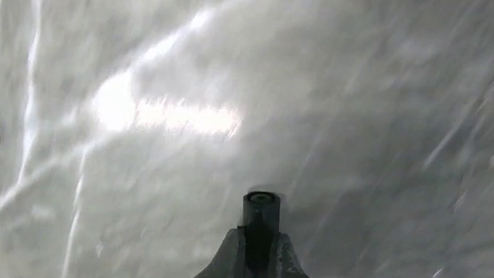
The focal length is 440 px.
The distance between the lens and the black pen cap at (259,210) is fourteen centimetres.
